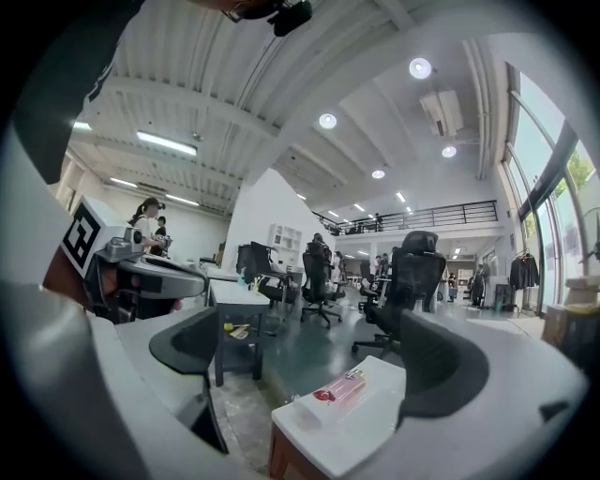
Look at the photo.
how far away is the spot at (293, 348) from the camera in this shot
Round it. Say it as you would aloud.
one hundred twenty-two centimetres
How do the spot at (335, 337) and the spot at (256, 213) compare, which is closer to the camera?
the spot at (335, 337)
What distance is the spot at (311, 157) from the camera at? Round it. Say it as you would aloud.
six hundred four centimetres
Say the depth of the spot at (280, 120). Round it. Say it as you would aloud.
one hundred sixty centimetres
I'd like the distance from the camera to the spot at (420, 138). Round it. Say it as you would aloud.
three hundred sixty centimetres
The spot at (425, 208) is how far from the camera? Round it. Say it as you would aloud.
four hundred ninety-four centimetres
